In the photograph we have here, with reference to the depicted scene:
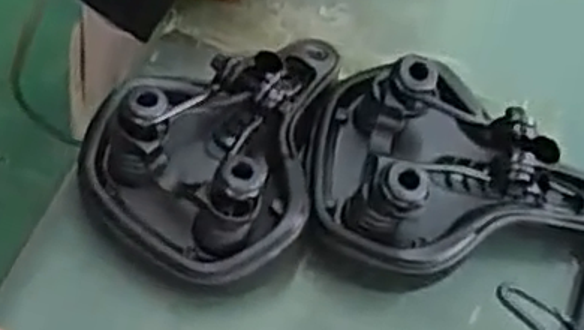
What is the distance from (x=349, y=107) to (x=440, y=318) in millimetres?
189

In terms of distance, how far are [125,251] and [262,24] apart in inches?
10.22

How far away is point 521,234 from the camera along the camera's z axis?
771mm

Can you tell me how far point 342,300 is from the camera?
2.565 feet

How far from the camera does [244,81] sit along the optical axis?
708 millimetres

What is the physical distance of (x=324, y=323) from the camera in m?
0.780

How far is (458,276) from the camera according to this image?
2.553ft

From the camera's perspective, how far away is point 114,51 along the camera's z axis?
4.027ft

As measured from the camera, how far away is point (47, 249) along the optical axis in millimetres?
720

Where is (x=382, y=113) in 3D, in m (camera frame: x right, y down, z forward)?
(0.068, -0.040, 0.716)

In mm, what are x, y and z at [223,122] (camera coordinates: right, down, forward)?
(-57, -35, 744)

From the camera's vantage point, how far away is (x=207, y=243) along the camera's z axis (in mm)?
678

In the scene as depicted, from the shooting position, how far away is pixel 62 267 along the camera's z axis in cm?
72.4

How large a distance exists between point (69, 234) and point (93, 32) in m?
0.555

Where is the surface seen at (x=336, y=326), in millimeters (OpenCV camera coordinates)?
(35, 136, 778)
